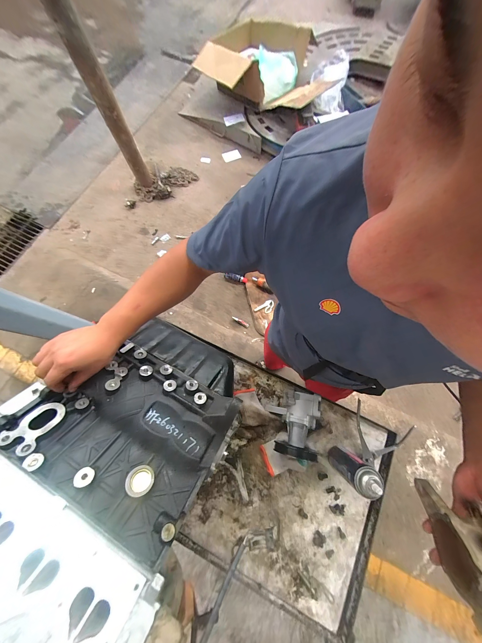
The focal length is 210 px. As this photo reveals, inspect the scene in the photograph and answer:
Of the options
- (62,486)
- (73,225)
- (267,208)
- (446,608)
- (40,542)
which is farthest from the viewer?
(73,225)

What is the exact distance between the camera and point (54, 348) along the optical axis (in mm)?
342

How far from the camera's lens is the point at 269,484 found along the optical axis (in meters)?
0.542

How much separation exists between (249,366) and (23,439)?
1.573 feet

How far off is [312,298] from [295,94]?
239.5cm

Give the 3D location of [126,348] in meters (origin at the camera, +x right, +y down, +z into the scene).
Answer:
(-0.248, 0.059, 0.446)

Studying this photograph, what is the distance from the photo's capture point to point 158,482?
1.124ft

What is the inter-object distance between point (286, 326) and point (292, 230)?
0.962ft

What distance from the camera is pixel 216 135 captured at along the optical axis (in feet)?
6.610

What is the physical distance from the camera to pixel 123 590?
0.245 metres

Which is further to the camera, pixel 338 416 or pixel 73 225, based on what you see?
pixel 73 225

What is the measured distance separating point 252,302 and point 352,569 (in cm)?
134.8

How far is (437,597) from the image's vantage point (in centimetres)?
113.4

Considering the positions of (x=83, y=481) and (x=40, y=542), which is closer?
(x=40, y=542)

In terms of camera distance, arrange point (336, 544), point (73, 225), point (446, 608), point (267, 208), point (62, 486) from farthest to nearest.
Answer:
point (73, 225) → point (446, 608) → point (336, 544) → point (62, 486) → point (267, 208)

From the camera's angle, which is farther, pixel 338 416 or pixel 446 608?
pixel 446 608

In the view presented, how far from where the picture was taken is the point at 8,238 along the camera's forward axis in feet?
6.300

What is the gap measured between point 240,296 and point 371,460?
1.232m

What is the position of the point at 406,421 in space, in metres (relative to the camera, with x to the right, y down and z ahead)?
(1.092, 0.661, 1.366)

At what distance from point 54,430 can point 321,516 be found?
626mm

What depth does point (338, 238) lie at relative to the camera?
21.7 centimetres

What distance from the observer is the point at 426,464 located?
1.297m

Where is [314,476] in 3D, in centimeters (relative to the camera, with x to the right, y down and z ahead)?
(19.5, 41.2, 54.7)
